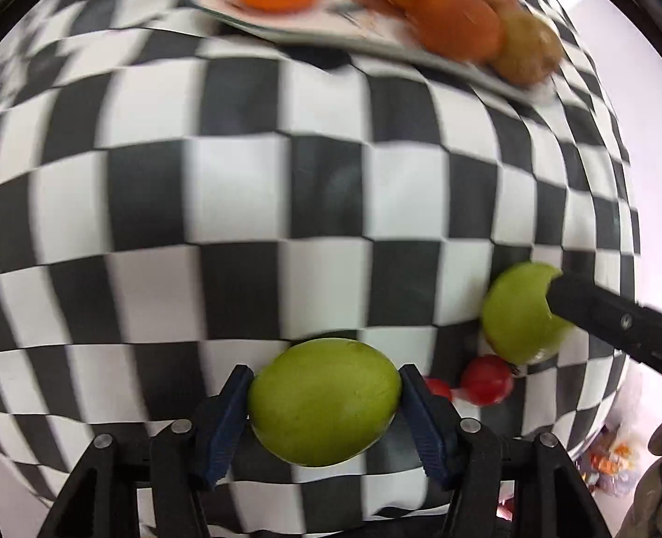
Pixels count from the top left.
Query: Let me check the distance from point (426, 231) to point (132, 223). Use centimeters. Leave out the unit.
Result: 13.5
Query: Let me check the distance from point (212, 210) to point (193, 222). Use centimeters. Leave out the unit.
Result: 0.9
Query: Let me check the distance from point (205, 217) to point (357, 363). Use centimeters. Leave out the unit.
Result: 8.2
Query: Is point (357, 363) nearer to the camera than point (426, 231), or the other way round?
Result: point (357, 363)
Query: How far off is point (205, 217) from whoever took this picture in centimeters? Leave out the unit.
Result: 10.7
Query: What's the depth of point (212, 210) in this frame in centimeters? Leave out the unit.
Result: 10.7
